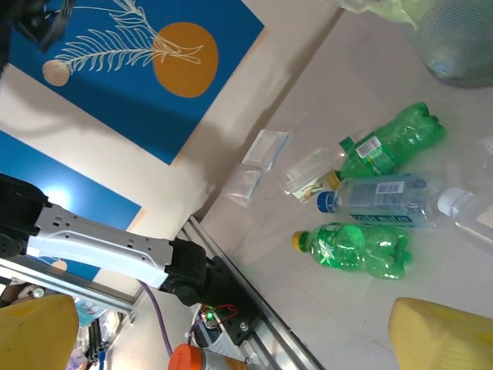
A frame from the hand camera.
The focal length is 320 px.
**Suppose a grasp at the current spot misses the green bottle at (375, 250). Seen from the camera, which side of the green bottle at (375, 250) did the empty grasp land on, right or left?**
left

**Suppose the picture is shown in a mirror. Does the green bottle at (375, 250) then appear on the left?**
yes

